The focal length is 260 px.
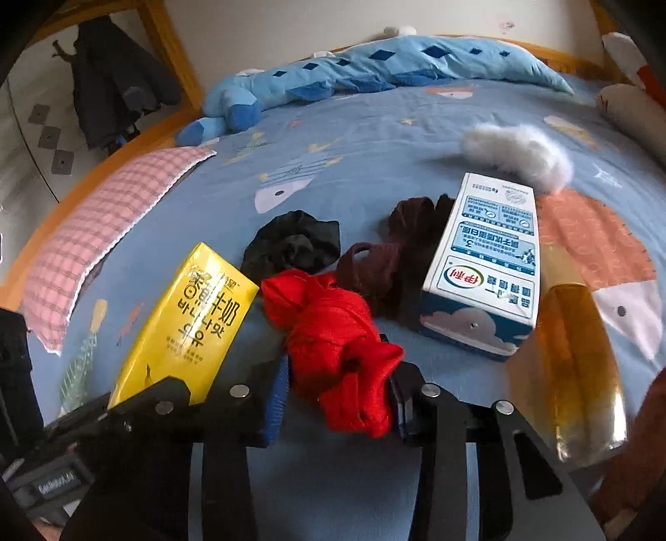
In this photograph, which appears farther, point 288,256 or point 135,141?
point 135,141

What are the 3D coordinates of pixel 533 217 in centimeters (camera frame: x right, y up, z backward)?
(11.4, 3.5, -10.8)

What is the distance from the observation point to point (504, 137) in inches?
6.71

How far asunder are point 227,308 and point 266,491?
0.10m

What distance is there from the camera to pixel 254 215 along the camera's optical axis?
0.868 ft

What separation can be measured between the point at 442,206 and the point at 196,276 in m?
0.16

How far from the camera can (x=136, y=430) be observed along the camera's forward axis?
50 millimetres

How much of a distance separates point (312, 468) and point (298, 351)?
0.06 m

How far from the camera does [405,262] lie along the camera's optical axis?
124 millimetres

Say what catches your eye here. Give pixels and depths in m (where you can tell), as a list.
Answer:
- blurred amber bottle [582,366]
- red cloth [337,346]: 0.096 m

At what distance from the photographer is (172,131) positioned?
791 mm

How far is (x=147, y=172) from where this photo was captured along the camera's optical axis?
468 mm

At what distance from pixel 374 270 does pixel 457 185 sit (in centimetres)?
14.7

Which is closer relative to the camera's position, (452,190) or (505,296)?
(505,296)

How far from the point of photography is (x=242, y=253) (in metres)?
0.22

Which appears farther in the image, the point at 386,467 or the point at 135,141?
the point at 135,141

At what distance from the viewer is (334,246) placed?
0.17m

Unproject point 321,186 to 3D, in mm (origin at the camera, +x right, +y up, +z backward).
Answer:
(-12, 102, -266)
